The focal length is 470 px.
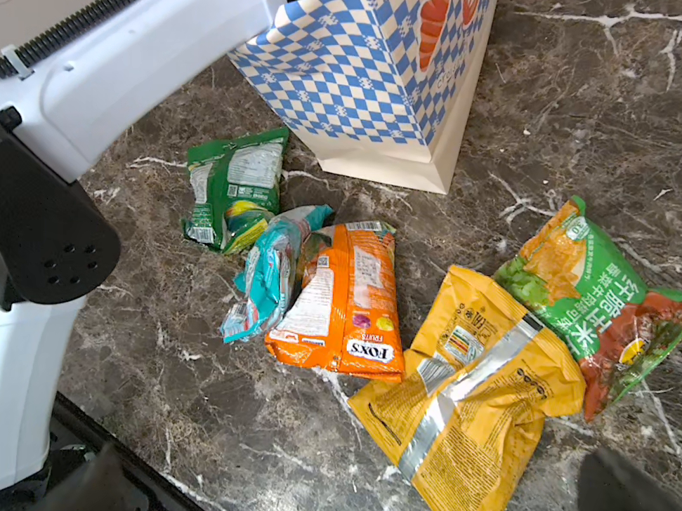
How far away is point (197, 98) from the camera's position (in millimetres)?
655

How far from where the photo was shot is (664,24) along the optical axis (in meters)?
0.470

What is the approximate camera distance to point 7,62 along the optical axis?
0.246 m

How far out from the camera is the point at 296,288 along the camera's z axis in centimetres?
44.4

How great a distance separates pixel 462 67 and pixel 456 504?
34.6 cm

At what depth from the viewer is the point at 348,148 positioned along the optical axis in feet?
1.556

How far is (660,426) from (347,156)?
0.356m

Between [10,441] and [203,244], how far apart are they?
26.2cm

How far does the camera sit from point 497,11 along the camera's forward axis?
53.8 cm

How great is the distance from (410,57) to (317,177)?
24.7 cm

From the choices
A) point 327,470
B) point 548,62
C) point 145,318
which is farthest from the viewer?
point 145,318

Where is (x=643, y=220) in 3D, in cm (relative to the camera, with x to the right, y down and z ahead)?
(28.1, -3.2, 43.1)

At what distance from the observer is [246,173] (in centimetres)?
54.2

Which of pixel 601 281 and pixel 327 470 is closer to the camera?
pixel 601 281

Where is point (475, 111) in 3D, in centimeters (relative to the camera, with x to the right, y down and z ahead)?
(15.1, -15.1, 51.3)

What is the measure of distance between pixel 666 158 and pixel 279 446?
0.458m

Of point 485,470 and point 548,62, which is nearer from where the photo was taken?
point 485,470

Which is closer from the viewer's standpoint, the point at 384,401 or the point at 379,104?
the point at 379,104

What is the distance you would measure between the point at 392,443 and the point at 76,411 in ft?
1.280

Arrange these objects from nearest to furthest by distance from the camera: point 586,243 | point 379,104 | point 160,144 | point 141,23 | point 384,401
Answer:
1. point 141,23
2. point 379,104
3. point 586,243
4. point 384,401
5. point 160,144

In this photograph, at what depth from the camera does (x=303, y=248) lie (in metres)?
0.448

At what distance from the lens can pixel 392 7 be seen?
0.942ft

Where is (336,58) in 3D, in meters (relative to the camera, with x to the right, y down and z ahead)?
(-0.003, -0.135, 0.333)
